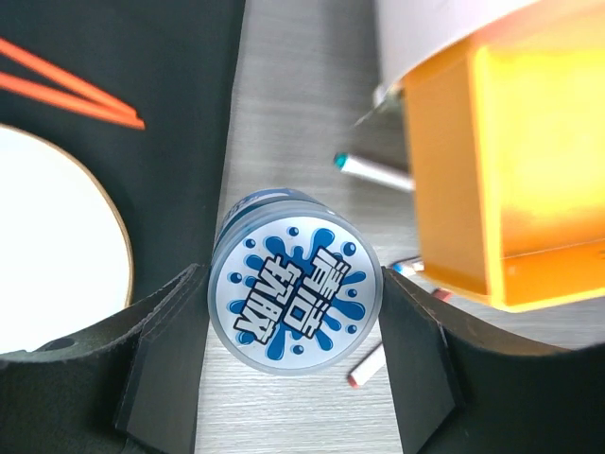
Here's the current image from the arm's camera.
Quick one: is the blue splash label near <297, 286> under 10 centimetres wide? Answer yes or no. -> Yes.
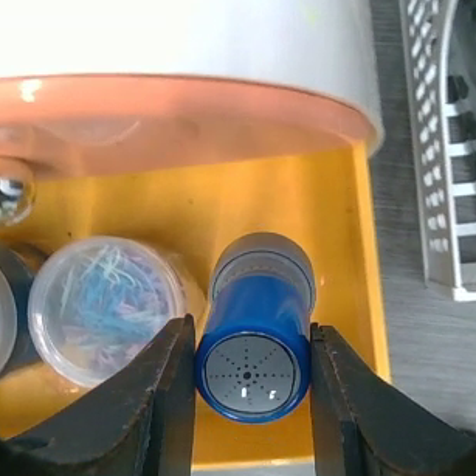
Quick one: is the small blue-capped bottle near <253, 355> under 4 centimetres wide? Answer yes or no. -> Yes.
